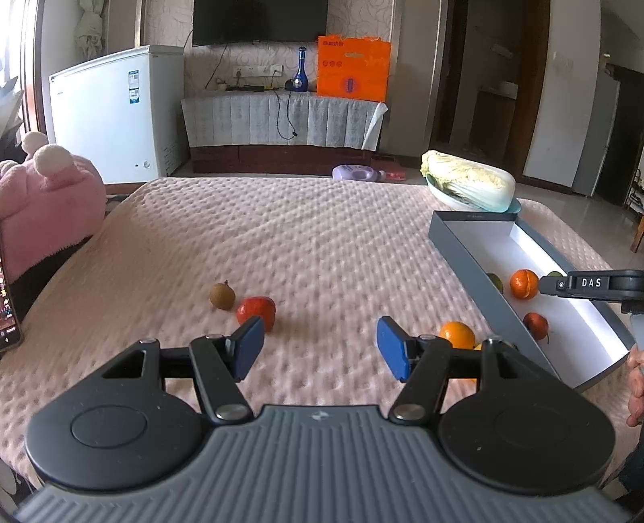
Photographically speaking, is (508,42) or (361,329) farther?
(508,42)

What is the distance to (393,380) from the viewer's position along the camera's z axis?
0.229m

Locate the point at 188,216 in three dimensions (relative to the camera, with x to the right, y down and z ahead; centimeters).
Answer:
(-20.2, -5.5, 42.6)

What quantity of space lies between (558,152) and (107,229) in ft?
10.563

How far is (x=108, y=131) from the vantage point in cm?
134.7

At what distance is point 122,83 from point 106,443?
6.074 ft

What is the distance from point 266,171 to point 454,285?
1638mm

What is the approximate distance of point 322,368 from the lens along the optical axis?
0.238m

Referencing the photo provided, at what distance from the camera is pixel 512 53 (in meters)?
2.416

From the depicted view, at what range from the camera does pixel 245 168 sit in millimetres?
1790

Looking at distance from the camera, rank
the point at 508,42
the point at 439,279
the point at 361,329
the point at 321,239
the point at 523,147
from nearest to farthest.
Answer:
the point at 361,329, the point at 439,279, the point at 321,239, the point at 523,147, the point at 508,42

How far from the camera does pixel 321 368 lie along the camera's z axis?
0.238 metres

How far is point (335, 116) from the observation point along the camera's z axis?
63.80 inches

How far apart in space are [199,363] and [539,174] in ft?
10.177

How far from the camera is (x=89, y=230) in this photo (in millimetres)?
328

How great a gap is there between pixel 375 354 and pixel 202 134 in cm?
180.7

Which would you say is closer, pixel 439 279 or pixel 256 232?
pixel 439 279

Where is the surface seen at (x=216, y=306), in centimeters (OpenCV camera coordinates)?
(-10.2, 5.3, 27.7)

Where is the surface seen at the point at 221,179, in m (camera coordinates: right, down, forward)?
(-0.193, -0.143, 0.553)

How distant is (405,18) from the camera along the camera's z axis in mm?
1561

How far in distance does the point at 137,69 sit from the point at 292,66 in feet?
3.405

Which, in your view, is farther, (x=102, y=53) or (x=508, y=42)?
(x=508, y=42)

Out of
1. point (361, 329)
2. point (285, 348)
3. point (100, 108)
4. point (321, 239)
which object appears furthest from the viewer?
point (100, 108)
